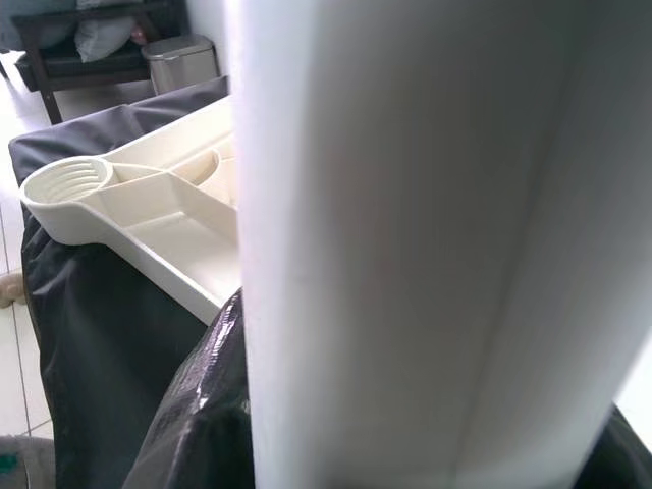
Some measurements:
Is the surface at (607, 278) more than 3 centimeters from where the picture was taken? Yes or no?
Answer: Yes.
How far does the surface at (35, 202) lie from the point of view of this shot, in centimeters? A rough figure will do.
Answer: 26 centimeters.
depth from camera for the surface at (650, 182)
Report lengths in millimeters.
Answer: 41 millimeters.
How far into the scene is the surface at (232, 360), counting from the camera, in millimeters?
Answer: 62 millimeters.
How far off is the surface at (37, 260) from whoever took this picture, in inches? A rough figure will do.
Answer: 10 inches.
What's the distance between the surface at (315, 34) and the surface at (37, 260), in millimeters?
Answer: 288 millimeters.
